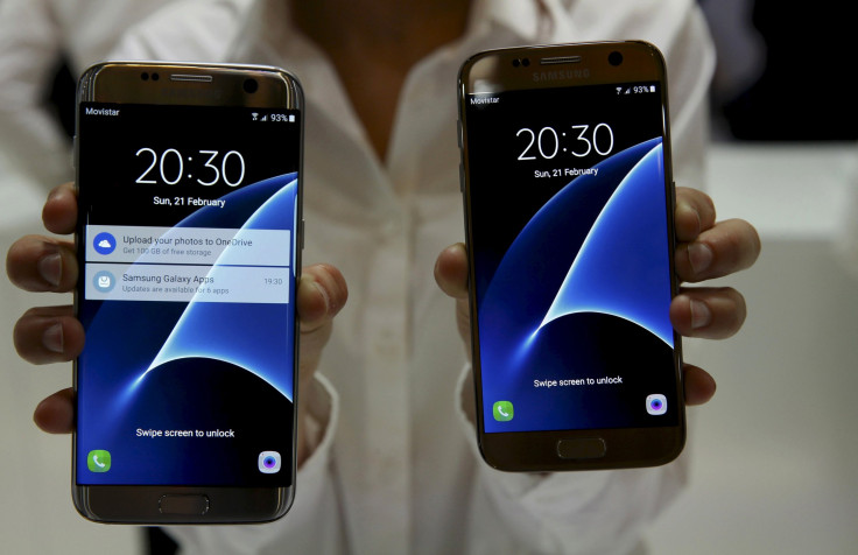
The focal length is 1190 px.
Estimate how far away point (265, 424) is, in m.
0.395
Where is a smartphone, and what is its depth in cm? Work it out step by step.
Location: (188, 293)
Opposite edges: (184, 520), (191, 65)
Span in the image = √((191 − 184)² + (520 − 65)²) = 455 px
True span ≈ 15.0 cm
Depth = focal length × true span / span in the image = 1190 × 15.0 / 455 = 39.2 cm
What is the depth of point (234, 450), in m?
0.394
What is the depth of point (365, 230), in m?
0.502
